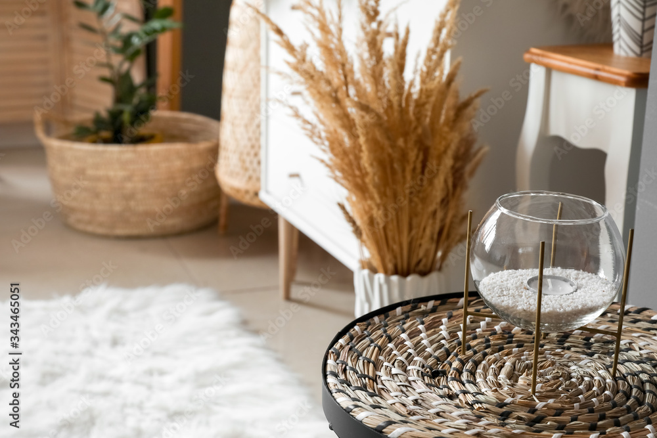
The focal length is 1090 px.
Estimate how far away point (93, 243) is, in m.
2.288
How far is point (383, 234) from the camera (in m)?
1.422
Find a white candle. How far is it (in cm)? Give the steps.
Pixel: (552, 285)
Endpoints: (527, 282), (576, 287)
Span in the image = sqrt((576 - 527)^2 + (287 - 282)^2) = 49 px
Actual span ≈ 4.0 cm
Depth = focal length * actual span / span in the image = 1090 * 4.0 / 49 = 89.0 cm
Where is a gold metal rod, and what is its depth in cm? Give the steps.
Pixel: (538, 316)
Endpoints: (533, 394), (542, 241)
Span in the image = sqrt((542 - 533)^2 + (394 - 241)^2) = 153 px
Actual span ≈ 11.9 cm
Depth = focal length * actual span / span in the image = 1090 * 11.9 / 153 = 84.8 cm
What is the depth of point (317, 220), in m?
1.755
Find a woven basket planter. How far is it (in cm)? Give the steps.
Pixel: (136, 178)
Endpoints: (51, 183), (213, 174)
Span in the image = sqrt((213 - 51)^2 + (183 - 174)^2) = 162 px
Actual span ≈ 33.9 cm
Depth = focal length * actual span / span in the image = 1090 * 33.9 / 162 = 228.1 cm
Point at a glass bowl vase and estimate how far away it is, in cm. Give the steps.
Pixel: (563, 265)
Endpoints: (471, 248), (622, 269)
Span in the image = sqrt((622 - 471)^2 + (269 - 248)^2) = 152 px
Actual span ≈ 12.1 cm
Depth = focal length * actual span / span in the image = 1090 * 12.1 / 152 = 86.8 cm
